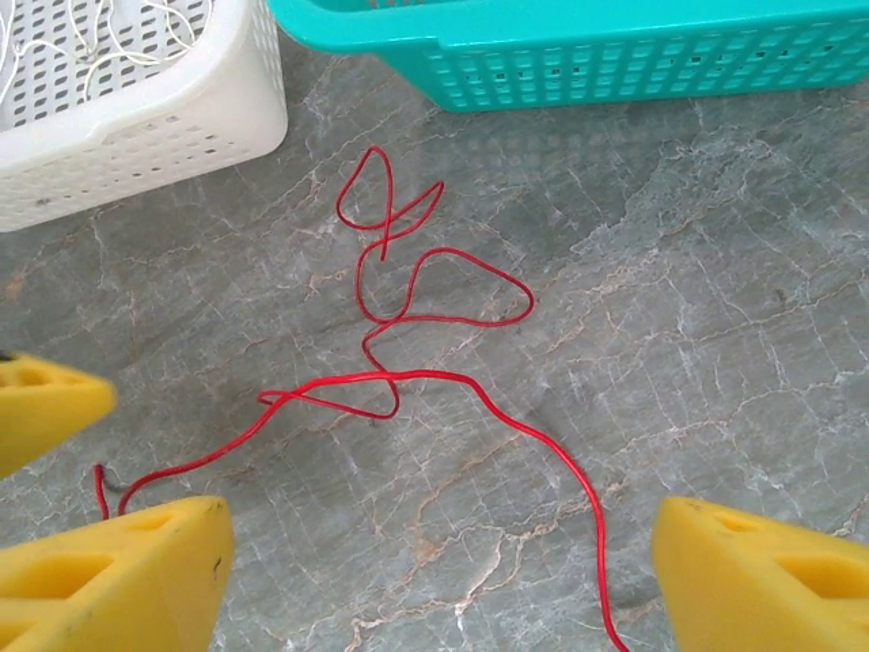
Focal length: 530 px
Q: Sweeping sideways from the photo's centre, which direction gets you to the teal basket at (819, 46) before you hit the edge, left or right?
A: right
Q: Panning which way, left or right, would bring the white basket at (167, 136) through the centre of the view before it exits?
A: left
